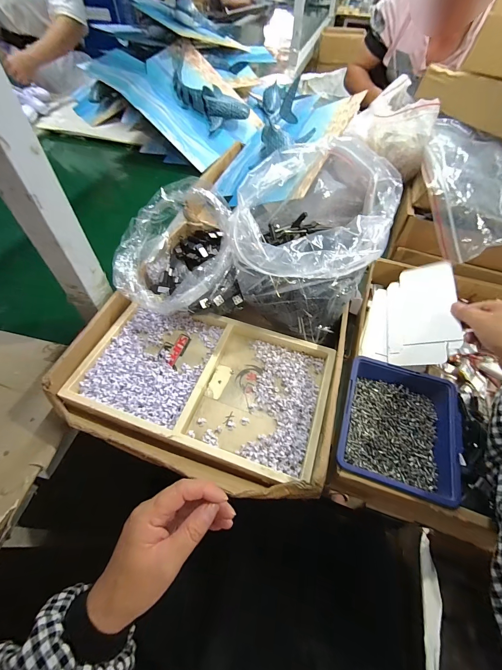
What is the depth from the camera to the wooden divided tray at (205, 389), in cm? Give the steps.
Edges: (75, 368), (319, 442)
Real size across the line of sight ≈ 35.0 cm
Size in the image = √((319 − 75)² + (442 − 368)²) = 255 px
Focal length ≈ 290 px
Distance = focal length × real size / size in the image = 290 × 35.0 / 255 = 39.8 cm
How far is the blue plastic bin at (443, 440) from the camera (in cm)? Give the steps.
Edges: (356, 357), (456, 507)
Real size across the line of sight ≈ 21.3 cm
Size in the image = √((456 − 356)² + (507 − 357)²) = 180 px
Distance = focal length × real size / size in the image = 290 × 21.3 / 180 = 34.3 cm
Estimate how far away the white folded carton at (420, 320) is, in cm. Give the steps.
Edges: (425, 265), (425, 365)
Real size across the line of sight ≈ 14.8 cm
Size in the image = 365 − 265 = 100 px
Distance = focal length × real size / size in the image = 290 × 14.8 / 100 = 42.9 cm
